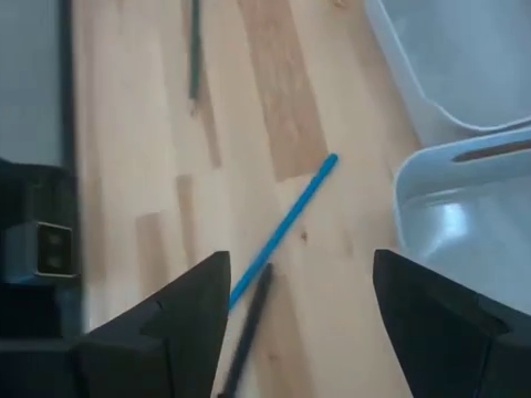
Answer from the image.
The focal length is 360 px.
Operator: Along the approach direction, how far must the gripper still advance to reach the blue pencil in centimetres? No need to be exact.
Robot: ~17 cm
